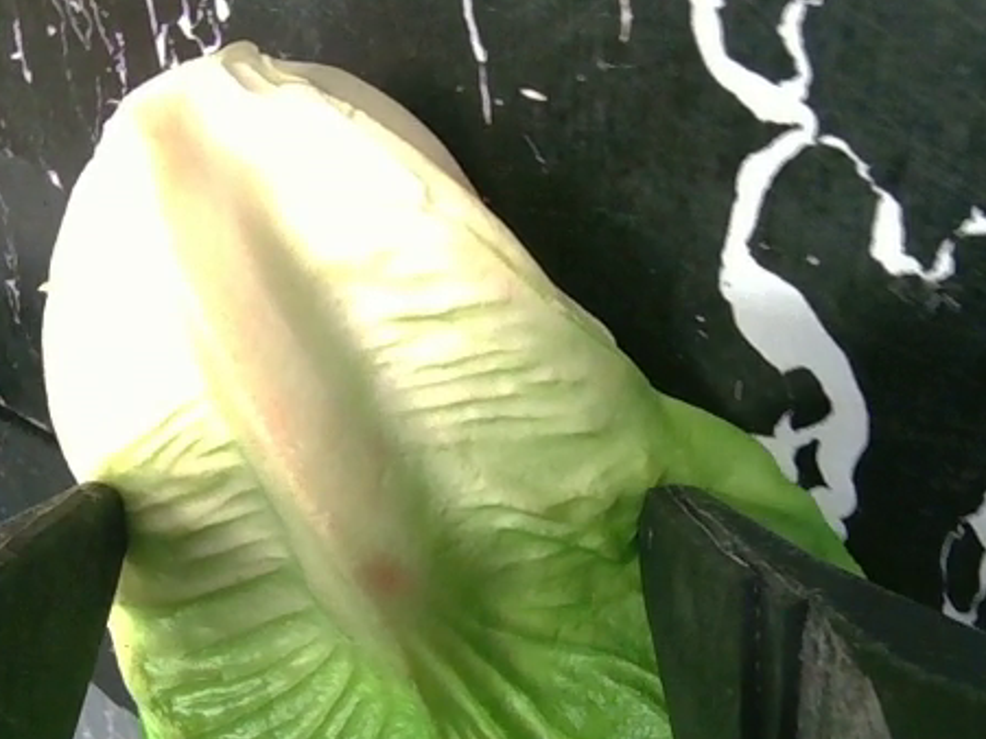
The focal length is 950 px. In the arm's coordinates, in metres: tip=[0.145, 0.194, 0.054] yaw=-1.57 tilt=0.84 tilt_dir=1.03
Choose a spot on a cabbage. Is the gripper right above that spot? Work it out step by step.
Cabbage: at (381, 438)
Going straight down, the gripper lands at: (379, 501)
Offset right in the image ≈ 0.004 m
Offset up in the image ≈ 0.015 m
Image right, in the arm's axes = (cos(yaw), sin(yaw)) = (cos(-1.57), sin(-1.57)) = (0.001, -1.000)
Image up, in the arm's axes = (-sin(yaw), cos(yaw)) = (1.000, 0.001)
Move = offset right · image right + offset up · image up = 0.004 · (0.001, -1.000) + 0.015 · (1.000, 0.001) = (0.015, -0.004) m
Goal = tip + move = (0.145, 0.194) + (0.015, -0.004) = (0.160, 0.190) m
Length of the move = √(0.015² + (-0.004)²) = 0.016 m
Lined up (within 0.02 m)? 0.016 < 0.02, so yes
